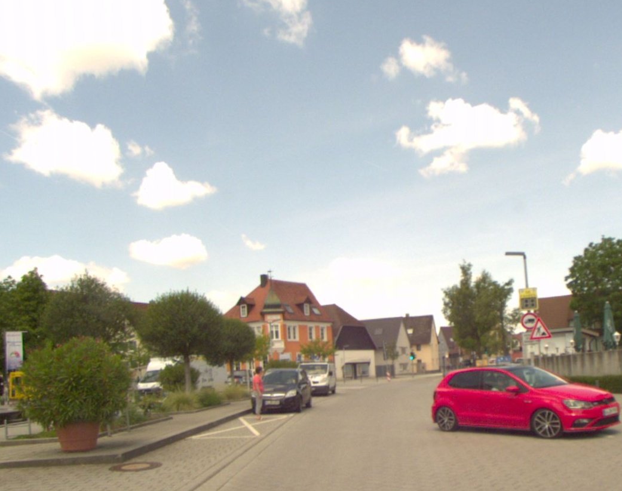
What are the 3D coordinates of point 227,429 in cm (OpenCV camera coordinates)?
(-231, 513, 1488)

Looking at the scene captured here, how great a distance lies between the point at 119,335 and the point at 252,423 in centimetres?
445

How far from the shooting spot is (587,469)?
22.3ft

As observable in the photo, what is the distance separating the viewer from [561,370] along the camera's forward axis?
26166mm

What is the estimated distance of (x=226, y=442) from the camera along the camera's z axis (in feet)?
39.1

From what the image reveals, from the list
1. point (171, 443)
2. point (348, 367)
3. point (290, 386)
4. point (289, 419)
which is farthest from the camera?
point (348, 367)

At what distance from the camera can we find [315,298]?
72.4 meters

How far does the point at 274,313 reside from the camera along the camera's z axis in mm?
63048

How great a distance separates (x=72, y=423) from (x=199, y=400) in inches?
410

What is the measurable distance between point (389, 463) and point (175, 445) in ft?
17.4

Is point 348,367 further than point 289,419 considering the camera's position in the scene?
Yes

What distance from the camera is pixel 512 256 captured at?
59.2 ft

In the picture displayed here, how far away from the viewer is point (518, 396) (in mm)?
9639

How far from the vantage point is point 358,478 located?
7406 millimetres

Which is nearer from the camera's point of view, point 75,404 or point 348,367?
point 75,404

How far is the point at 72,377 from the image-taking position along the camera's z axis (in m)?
9.39

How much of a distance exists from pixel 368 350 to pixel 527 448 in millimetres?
65973

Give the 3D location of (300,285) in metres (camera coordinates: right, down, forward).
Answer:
(-1.00, 5.48, 73.14)

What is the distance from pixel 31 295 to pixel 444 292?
41680 millimetres

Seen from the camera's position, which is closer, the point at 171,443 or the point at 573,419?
the point at 573,419

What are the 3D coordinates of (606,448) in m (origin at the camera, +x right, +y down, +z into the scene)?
(4.99, 3.33, 8.16)

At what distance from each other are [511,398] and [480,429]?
965 millimetres

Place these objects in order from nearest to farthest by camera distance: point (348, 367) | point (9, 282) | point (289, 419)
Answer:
point (289, 419) < point (9, 282) < point (348, 367)
